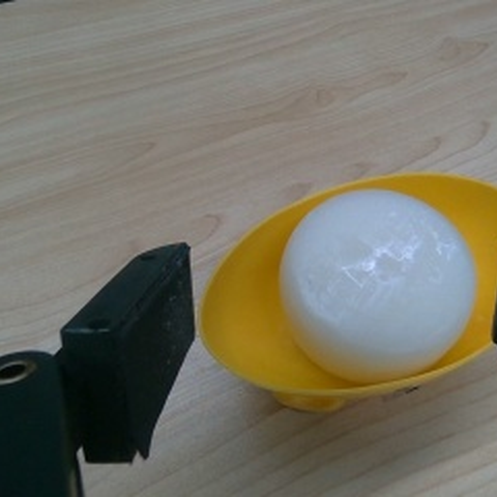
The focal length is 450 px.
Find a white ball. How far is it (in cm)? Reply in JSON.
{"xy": [377, 280], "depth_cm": 14.0}
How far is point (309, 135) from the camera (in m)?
0.259
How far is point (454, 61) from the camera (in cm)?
29.5
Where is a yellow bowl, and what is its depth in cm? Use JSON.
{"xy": [243, 322], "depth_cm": 15.9}
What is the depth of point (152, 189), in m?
0.238
